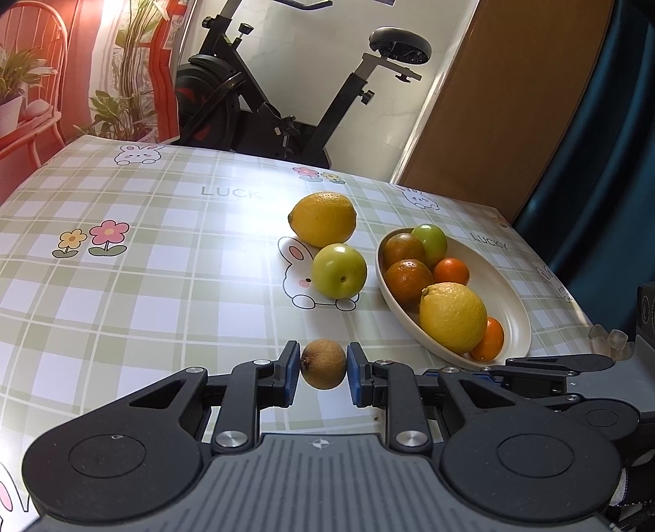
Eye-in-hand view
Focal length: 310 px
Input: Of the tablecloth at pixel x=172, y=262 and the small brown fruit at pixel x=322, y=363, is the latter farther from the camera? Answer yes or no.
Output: No
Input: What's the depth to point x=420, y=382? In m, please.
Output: 0.093 meters
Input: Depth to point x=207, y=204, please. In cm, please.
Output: 30.7 centimeters
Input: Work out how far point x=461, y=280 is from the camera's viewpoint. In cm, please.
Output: 28.6 centimeters
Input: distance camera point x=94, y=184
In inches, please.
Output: 10.8 inches
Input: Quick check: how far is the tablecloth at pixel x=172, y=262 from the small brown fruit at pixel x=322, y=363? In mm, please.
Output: 166 millimeters
